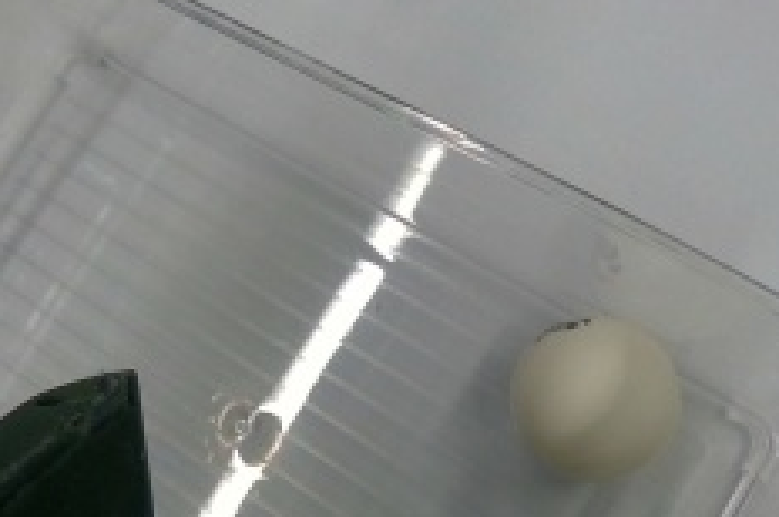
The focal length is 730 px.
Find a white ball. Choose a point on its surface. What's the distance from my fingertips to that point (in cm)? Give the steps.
Where the fingertips would meet: pixel (506, 391), depth ≈ 11.2 cm
White ball: pixel (596, 391), depth ≈ 16.3 cm
Forward = object depth - fingertip depth = 16.3 - 11.2 = 5.1 cm
Right of the fingertips ≈ 2.5 cm
Down from the fingertips ≈ 0.3 cm
Total distance = √(forward² + right² + down²) = √(5.1² + 2.5² + 0.3²) = 5.7 cm
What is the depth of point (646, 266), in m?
0.206
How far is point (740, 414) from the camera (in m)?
0.196
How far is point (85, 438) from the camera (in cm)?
7.3
